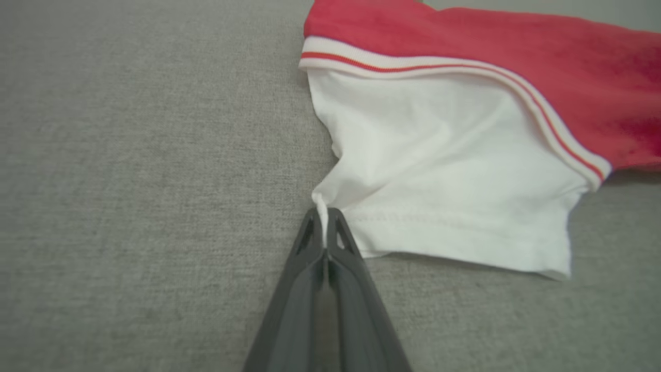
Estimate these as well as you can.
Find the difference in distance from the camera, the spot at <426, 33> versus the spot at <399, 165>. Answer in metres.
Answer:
Looks like 0.031m.
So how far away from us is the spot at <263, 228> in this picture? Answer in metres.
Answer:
About 0.094m from the camera.
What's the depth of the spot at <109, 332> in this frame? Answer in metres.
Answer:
The depth is 0.070m.
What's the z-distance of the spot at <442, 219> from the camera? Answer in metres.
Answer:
Somewhere near 0.097m.
